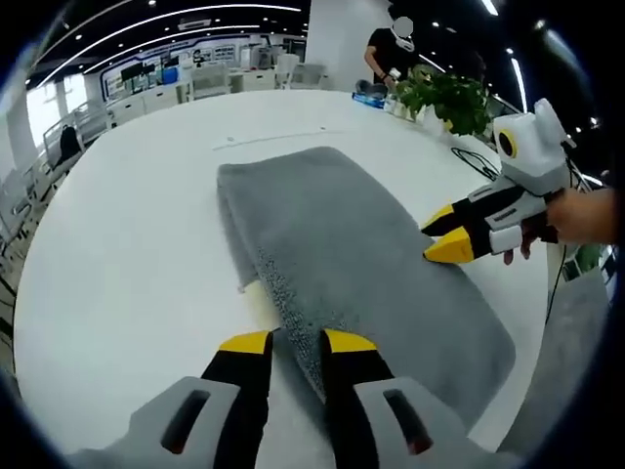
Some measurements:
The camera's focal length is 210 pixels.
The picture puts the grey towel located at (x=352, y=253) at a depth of 160 mm.
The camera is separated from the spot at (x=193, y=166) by 266 mm.
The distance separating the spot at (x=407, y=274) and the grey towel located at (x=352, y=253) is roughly 50 mm.
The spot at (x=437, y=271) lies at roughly 160 mm from the camera.
